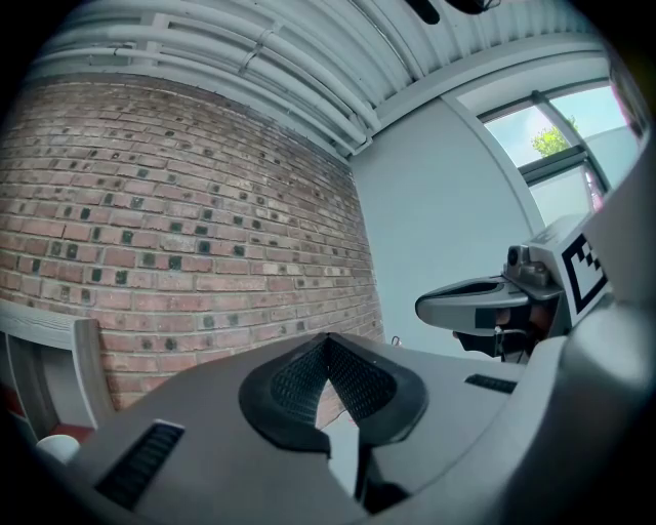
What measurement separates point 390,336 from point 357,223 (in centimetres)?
85.6

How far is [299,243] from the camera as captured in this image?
697 mm

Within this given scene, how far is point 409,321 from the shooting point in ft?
2.963

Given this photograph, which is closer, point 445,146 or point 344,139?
point 445,146

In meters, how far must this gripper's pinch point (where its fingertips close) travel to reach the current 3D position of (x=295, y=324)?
0.525

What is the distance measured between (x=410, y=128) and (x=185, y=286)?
1.723 metres

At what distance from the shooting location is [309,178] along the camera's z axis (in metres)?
0.865

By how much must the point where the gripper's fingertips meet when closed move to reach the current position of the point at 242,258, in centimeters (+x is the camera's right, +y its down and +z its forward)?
(-30.5, -6.1, 38.7)

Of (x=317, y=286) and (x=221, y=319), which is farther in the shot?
(x=317, y=286)

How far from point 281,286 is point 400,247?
0.822m

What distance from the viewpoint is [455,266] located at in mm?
750

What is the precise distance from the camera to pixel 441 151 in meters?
0.810

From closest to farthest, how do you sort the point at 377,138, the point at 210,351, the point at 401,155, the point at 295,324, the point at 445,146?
the point at 210,351
the point at 295,324
the point at 445,146
the point at 401,155
the point at 377,138

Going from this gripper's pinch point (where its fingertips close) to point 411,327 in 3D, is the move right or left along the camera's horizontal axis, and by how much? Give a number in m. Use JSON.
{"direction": "right", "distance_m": 0.531}

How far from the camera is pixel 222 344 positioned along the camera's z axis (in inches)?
15.03

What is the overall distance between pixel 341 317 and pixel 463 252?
78.6cm

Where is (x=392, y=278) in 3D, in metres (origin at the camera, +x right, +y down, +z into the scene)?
(0.446, 0.121, 1.028)

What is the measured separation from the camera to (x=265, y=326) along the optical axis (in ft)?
1.620

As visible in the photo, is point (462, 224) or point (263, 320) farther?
point (462, 224)

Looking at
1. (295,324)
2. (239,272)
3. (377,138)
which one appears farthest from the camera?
(377,138)

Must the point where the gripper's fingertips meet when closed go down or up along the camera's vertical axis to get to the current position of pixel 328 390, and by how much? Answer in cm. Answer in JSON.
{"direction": "down", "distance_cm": 53.2}

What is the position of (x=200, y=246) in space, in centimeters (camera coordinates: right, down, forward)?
(-40.2, -4.6, 40.6)

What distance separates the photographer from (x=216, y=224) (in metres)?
0.458

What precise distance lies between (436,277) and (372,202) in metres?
0.737

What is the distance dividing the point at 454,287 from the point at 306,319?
0.568 m

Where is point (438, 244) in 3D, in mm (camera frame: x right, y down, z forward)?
(676, -101, 831)

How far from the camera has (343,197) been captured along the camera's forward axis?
3.590 ft
